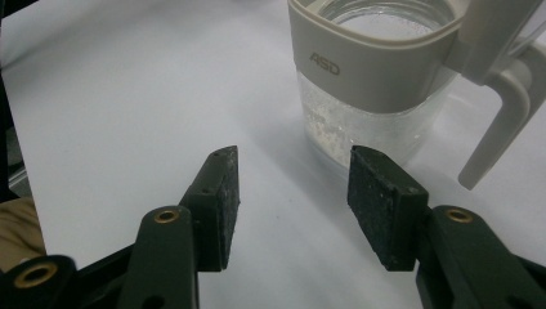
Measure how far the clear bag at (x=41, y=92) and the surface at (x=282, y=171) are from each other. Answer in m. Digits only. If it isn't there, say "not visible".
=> not visible
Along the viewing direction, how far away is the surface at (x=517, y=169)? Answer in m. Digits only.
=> 0.164
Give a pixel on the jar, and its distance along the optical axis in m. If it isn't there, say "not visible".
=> (x=380, y=83), 0.111m
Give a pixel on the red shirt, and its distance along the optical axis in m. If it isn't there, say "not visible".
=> not visible
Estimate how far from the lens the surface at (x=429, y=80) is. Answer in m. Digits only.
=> 0.109
